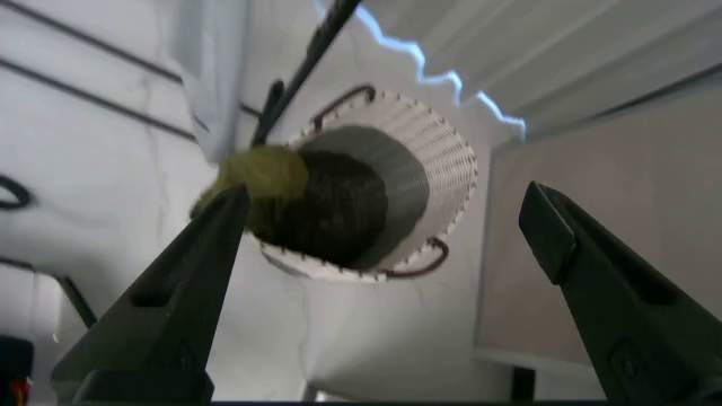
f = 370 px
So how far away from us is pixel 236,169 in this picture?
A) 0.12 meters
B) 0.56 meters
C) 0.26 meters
B
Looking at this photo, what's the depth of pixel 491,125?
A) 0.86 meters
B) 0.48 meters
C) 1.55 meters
C
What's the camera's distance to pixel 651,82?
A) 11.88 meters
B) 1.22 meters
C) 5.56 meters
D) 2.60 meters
B
